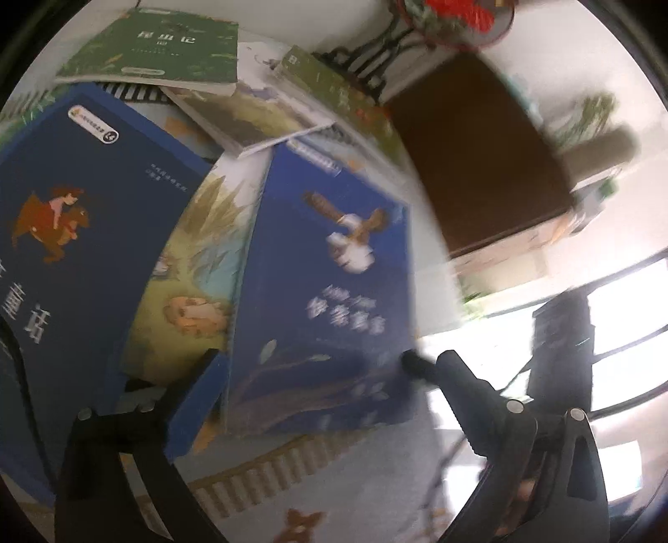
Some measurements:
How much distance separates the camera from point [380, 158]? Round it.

0.30 metres.

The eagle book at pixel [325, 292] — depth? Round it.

0.17 metres.

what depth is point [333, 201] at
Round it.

0.21 metres.

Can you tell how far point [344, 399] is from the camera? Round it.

0.16 metres.

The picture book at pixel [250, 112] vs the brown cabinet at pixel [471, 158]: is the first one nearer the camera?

Yep.

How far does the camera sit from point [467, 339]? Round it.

0.33 metres.

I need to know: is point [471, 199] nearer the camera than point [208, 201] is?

Nope.

